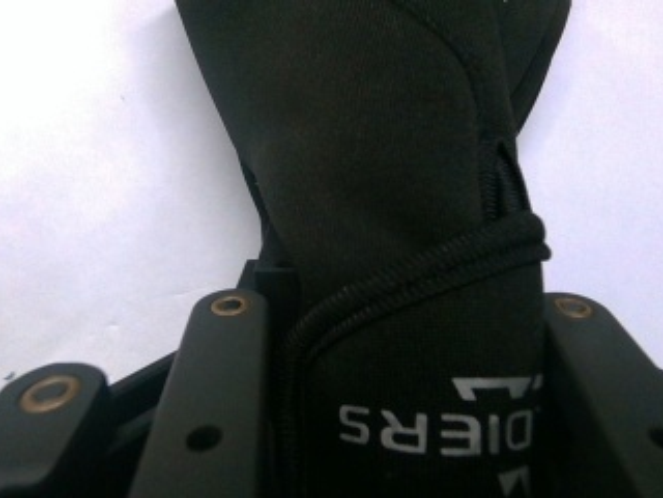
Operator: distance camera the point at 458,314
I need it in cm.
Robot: 6.5
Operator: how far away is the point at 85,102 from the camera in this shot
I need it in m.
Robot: 0.130
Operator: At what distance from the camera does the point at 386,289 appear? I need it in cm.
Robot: 6.7
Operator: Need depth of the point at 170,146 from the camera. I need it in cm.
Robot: 12.7
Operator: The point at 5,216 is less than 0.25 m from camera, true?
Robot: yes
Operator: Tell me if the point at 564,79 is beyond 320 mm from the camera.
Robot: no
